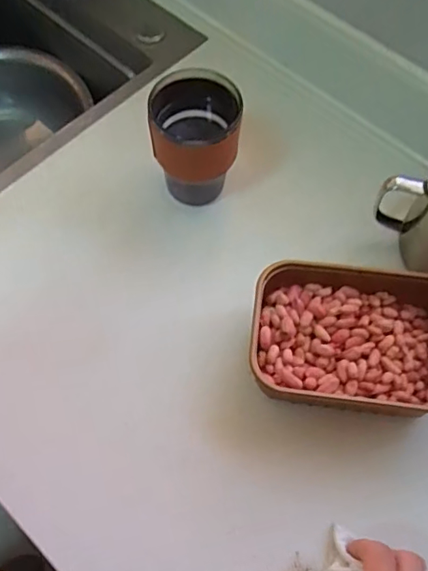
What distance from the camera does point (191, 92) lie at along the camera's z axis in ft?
1.722

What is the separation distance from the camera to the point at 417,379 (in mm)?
453

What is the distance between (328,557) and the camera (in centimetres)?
39.0

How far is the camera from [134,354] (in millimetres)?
505

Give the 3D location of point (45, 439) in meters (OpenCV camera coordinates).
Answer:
(-0.161, 0.148, 0.455)

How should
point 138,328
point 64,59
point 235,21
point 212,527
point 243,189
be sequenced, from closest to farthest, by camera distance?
point 212,527
point 138,328
point 243,189
point 235,21
point 64,59

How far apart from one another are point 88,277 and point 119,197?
0.323 ft

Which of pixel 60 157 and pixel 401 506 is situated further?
pixel 60 157

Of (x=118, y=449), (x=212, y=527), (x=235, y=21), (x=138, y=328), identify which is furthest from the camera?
(x=235, y=21)

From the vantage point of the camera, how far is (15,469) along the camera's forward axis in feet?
1.424

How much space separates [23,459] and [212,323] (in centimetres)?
22.5

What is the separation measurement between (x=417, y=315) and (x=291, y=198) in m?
0.184

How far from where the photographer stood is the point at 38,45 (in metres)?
0.859

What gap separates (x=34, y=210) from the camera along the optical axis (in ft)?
1.885

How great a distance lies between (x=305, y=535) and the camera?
0.405m

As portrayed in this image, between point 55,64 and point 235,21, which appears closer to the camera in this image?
point 235,21

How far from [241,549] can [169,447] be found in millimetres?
112

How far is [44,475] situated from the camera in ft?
1.424

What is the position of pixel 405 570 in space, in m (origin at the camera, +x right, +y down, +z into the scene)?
(0.138, 0.206, 0.343)

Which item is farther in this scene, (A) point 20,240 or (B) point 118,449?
(A) point 20,240

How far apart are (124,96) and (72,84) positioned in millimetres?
268

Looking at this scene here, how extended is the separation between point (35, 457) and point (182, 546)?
6.24 inches

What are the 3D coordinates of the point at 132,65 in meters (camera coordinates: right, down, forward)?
(-0.114, -0.289, 0.743)
